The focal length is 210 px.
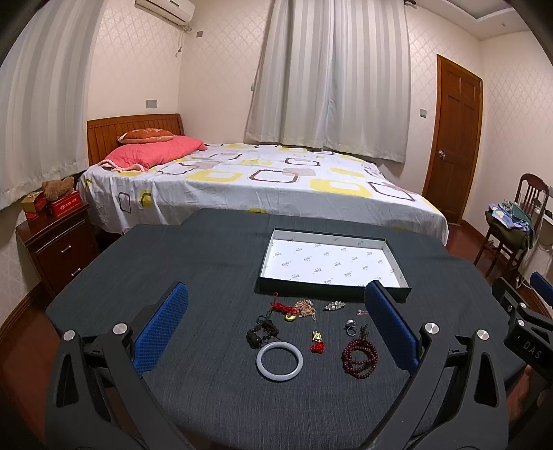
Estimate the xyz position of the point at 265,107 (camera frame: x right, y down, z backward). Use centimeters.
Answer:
(-11.1, -114.6, -187.8)

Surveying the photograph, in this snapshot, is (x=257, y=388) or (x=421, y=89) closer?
(x=257, y=388)

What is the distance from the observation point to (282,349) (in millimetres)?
294

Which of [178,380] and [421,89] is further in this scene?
[421,89]

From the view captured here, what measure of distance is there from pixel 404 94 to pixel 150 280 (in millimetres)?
2449

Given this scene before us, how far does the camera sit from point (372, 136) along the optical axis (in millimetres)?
1825

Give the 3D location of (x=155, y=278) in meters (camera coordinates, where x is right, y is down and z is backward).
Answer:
(-0.267, 0.121, -0.405)

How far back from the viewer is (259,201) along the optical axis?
815 mm

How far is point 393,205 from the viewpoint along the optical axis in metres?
0.744

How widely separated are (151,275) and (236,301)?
0.695 ft

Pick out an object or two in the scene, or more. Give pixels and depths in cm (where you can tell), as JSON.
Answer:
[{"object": "white bangle", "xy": [279, 356]}, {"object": "dark cloth table", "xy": [207, 263], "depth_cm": 47.6}, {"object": "ring", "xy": [351, 329]}, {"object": "dark cord pendant", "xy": [254, 339]}, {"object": "dark red bead bracelet", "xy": [359, 353]}, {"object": "nightstand", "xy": [59, 242]}]

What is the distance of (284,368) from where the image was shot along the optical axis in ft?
0.859

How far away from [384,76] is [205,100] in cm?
190.7

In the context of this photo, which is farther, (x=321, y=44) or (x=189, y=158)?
(x=321, y=44)

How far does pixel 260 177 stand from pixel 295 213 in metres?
0.266

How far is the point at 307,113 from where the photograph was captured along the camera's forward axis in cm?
185.3

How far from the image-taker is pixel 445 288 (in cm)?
40.7

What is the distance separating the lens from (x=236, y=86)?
1.881m
